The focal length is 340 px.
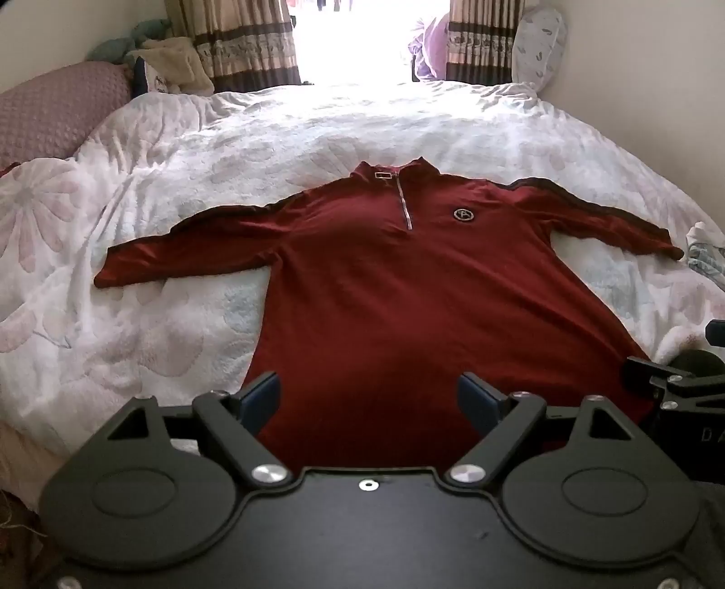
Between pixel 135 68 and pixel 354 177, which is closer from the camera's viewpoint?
pixel 354 177

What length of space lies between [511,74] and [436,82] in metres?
0.902

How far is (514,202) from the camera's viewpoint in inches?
22.17

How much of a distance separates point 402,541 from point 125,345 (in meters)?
0.478

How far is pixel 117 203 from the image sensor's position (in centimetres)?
70.0

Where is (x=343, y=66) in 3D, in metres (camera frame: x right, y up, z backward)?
(-0.210, 1.742, -2.164)

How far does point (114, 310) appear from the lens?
17.39 inches

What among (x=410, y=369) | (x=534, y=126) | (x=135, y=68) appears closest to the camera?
(x=410, y=369)

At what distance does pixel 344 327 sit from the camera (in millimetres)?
390

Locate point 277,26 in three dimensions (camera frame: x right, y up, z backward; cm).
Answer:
(-57.1, 163.6, -152.0)

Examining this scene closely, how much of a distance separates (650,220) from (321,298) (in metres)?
0.754

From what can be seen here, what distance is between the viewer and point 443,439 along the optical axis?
0.295 meters

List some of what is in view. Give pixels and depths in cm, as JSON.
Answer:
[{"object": "bed", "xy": [181, 150], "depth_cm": 95.7}]

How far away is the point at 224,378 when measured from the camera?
357mm

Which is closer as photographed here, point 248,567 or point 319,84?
point 248,567

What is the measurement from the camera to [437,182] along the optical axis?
0.655 metres

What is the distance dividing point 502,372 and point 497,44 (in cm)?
241.7

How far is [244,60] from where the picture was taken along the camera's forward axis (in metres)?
1.619
